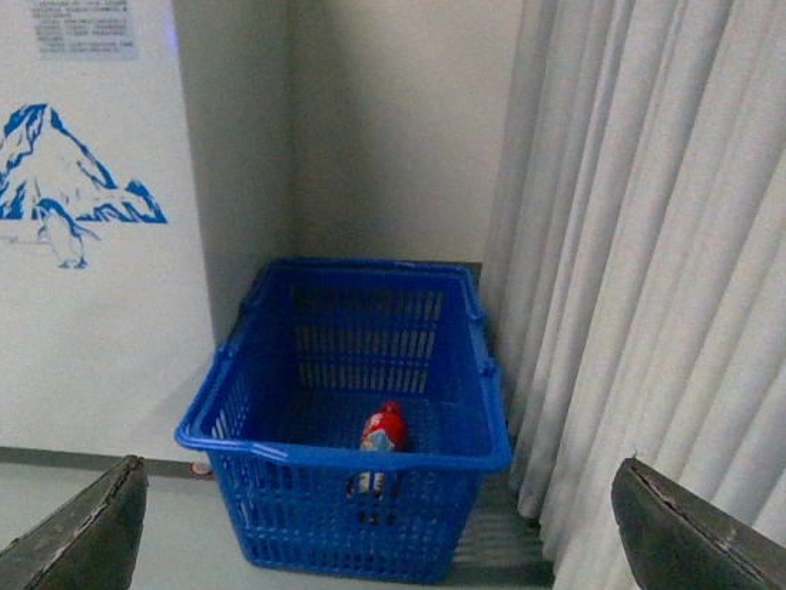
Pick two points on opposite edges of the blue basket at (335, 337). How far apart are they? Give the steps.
Real size ≈ 33.6 cm
Opposite edges: (192, 404), (504, 430)
Size in the image = √((504 − 192)² + (430 − 404)²) = 313 px
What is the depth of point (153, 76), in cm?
55.6
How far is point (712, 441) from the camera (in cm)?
38.6
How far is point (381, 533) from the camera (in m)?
0.67
